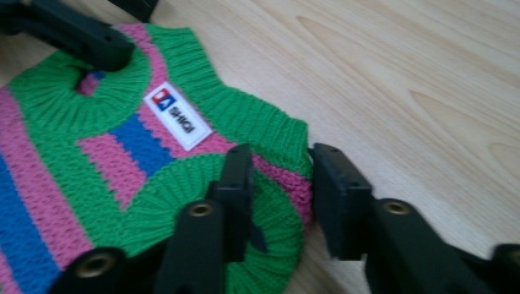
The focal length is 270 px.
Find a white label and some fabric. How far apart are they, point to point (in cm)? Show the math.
White label: pixel (179, 118), depth ≈ 12.4 cm
Fabric: pixel (102, 175), depth ≈ 11.6 cm
Offset across the image ≈ 4.1 cm
Depth offset = 12.4 - 11.6 = 0.8 cm
Distance = √(offset across the image² + depth offset²) = √(4.1² + 0.8²) = 4.2 cm
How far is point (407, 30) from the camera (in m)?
0.147
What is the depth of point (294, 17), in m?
0.157
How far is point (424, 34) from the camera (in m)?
0.145
